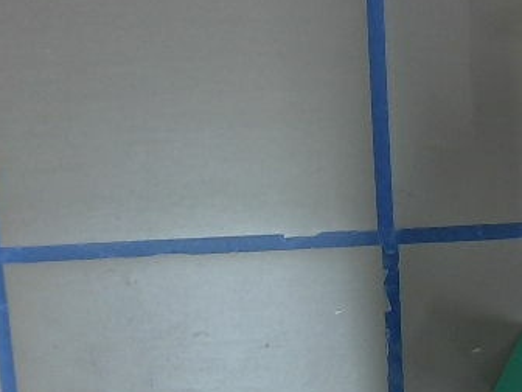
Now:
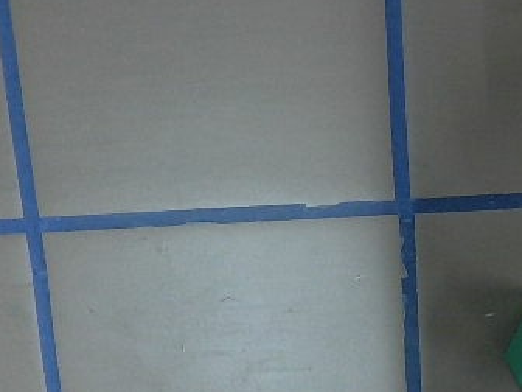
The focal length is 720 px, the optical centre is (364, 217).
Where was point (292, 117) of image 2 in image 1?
[270, 143]
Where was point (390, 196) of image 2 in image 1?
[373, 226]
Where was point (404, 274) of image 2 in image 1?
[388, 308]
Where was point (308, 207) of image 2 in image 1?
[286, 238]
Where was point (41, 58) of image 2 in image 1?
[3, 79]
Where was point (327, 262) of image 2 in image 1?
[306, 295]
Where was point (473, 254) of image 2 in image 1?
[459, 287]
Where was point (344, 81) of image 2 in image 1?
[324, 106]
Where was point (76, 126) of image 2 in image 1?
[41, 152]
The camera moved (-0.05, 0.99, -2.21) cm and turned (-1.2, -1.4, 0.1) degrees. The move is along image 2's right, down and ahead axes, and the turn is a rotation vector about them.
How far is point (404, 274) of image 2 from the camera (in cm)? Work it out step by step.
Match in image 1: (388, 308)
Lens distortion: small
Corrected for the turn = (388, 308) rotated by (1.2, 1.4, -0.1) degrees = (406, 293)
Parallax in y = 293 - 274 = 19 px
Pixels from centre = 293 - 217 = 76 px
Depth = (focal length * move down - pixels from centre * move ahead) / parallax = (720 * 0.99 - 76 * (-2.21)) / 19 = (712.8 - (-167.96)) / 19 = 880.76 / 19 = 46.4 cm
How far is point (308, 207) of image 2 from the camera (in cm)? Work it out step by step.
Match in image 1: (286, 238)
Lens distortion: small
Corrected for the turn = (286, 238) rotated by (1.2, 1.4, -0.1) degrees = (304, 223)
Parallax in y = 223 - 207 = 16 px
Pixels from centre = 223 - 217 = 6 px
Depth = (focal length * move down - pixels from centre * move ahead) / parallax = (720 * 0.99 - 6 * (-2.21)) / 16 = (712.8 - (-13.26)) / 16 = 726.06 / 16 = 45.4 cm
